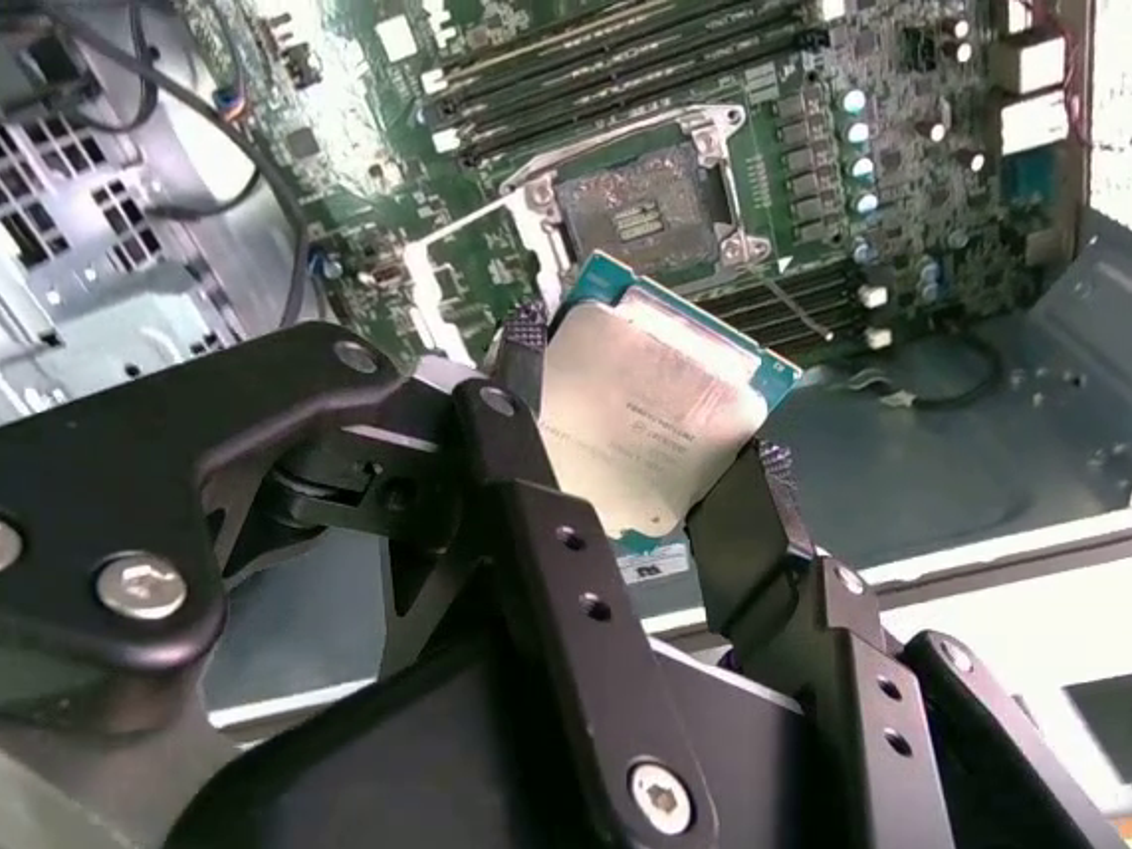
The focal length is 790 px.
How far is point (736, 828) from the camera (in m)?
0.071
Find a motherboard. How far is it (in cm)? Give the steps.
Position in the image: (823, 169)
Opposite edges: (292, 182), (1069, 182)
Apparent size = 1069 - 292 = 777 px
Actual size ≈ 31.0 cm
Distance from the camera = focal length * actual size / apparent size = 790 * 31.0 / 777 = 31.5 cm
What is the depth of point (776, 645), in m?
0.116
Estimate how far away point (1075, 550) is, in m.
0.238
